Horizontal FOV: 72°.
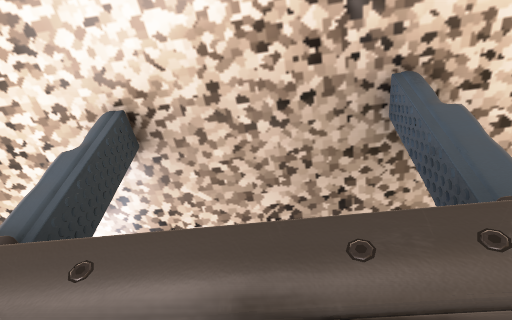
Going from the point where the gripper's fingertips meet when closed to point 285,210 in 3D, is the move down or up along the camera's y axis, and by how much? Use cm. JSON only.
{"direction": "down", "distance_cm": 4.6}

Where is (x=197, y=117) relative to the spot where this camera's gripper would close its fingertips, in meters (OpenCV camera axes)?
(-0.025, 0.002, 0.003)

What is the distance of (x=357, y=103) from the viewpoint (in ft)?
0.484

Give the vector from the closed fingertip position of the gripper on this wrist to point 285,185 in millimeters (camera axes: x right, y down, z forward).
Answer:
(15, 33, 23)

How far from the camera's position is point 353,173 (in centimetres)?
16.8

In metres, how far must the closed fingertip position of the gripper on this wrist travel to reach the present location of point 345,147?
0.044

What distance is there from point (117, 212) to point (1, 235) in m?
0.093

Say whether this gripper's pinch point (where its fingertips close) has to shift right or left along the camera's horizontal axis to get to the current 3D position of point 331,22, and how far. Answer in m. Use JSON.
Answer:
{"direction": "right", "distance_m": 0.028}

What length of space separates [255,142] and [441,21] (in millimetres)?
86

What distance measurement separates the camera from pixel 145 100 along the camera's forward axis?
0.496 feet

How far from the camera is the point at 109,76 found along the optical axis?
14.6 cm

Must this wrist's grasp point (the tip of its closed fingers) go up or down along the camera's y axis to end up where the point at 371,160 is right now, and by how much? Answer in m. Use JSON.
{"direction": "down", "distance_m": 0.020}

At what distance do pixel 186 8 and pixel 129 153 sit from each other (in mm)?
64

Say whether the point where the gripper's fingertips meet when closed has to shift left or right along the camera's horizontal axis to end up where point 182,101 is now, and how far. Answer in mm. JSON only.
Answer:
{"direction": "left", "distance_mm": 31}

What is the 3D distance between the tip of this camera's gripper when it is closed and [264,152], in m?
0.021

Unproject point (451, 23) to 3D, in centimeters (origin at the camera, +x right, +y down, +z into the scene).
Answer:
(7.1, -4.9, 12.8)

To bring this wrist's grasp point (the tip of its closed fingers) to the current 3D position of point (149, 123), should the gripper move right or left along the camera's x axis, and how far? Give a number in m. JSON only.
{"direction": "left", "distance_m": 0.047}

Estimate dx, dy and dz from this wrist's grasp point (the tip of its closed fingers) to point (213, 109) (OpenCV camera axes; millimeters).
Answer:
(-18, -2, 1)

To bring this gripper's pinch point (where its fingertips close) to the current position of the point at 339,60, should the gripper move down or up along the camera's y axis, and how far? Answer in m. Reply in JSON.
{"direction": "up", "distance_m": 0.019}

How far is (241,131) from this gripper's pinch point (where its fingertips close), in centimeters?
1.1
